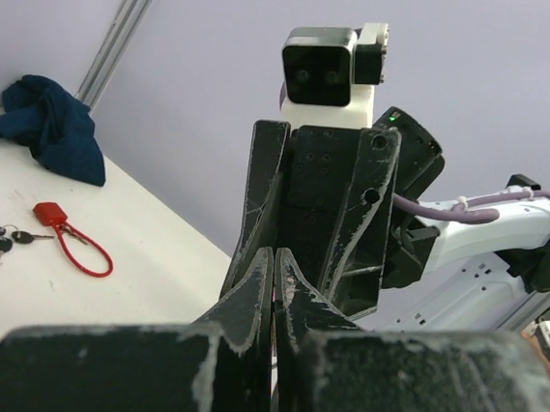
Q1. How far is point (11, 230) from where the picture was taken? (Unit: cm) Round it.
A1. 48

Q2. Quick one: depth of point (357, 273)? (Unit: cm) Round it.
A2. 20

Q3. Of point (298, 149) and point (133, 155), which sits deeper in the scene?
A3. point (133, 155)

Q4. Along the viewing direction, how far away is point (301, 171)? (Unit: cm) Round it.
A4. 22

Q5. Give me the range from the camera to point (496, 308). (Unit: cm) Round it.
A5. 47

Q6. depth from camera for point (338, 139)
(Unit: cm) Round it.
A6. 22

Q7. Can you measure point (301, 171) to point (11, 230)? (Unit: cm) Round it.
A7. 44

